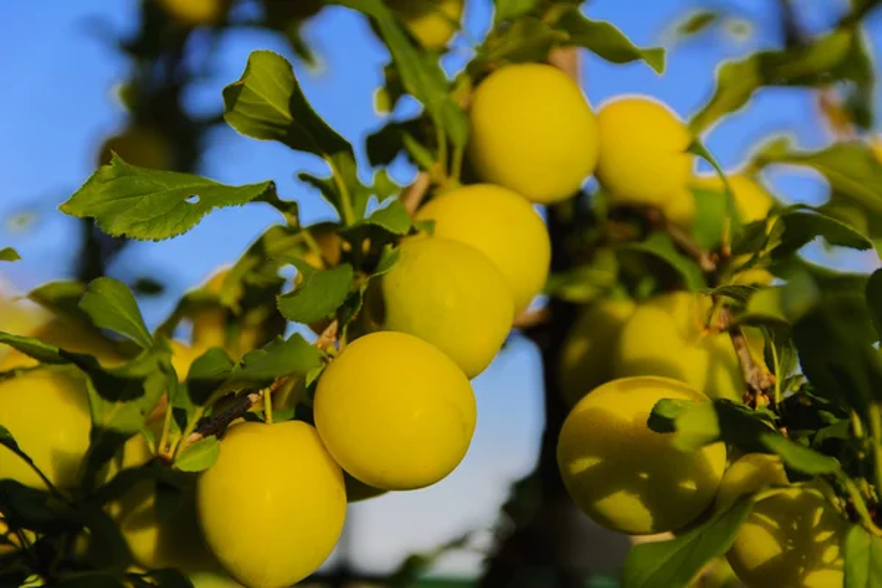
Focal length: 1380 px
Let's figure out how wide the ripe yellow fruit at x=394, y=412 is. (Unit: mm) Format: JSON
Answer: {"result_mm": 33}
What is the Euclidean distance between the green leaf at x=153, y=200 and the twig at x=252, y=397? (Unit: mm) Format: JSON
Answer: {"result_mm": 48}
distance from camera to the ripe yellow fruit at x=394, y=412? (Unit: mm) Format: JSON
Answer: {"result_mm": 282}
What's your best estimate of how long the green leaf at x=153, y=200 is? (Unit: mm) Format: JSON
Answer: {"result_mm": 46}
